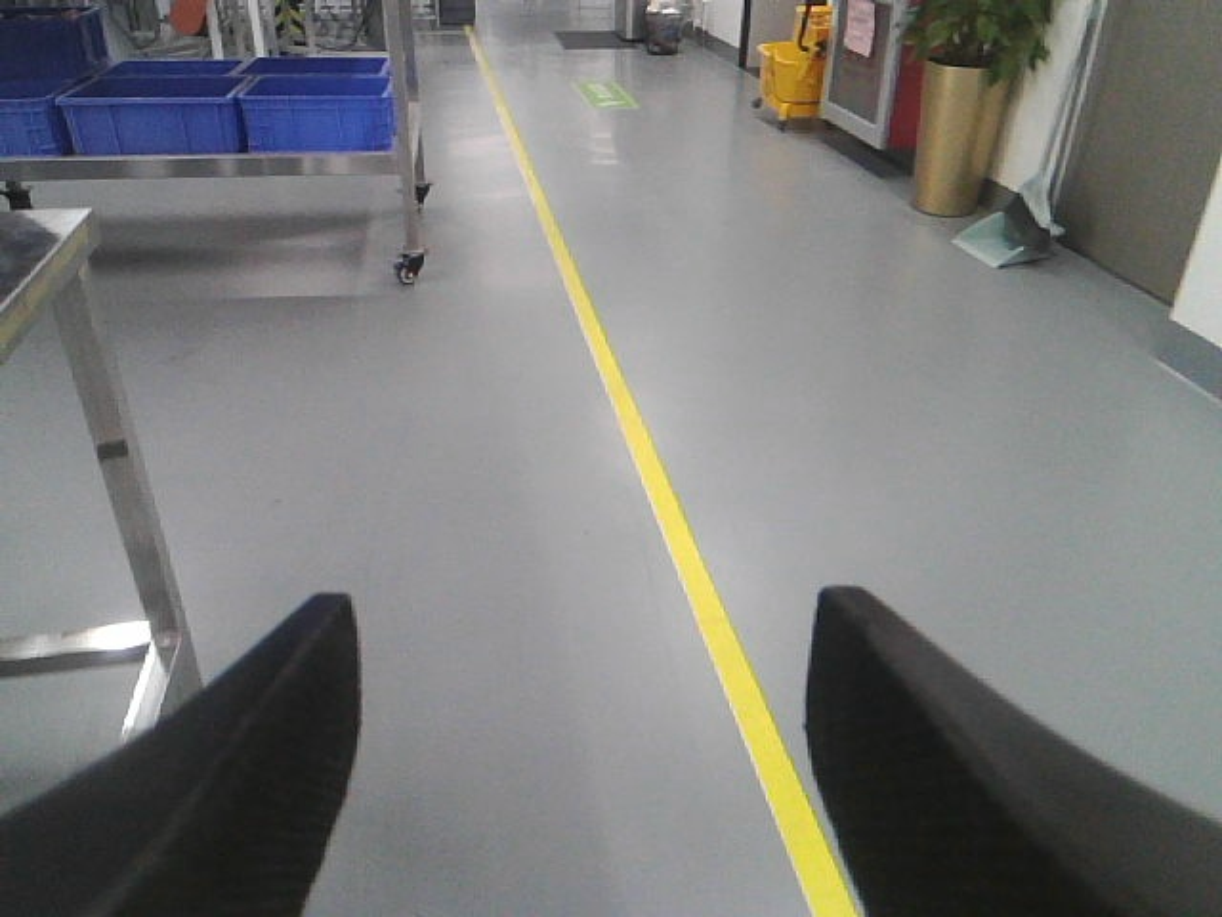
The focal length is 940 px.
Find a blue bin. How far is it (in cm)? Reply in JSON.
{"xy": [291, 113], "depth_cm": 263.5}
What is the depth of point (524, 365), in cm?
241.0
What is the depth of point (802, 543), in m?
1.786
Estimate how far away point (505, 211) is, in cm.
346.9
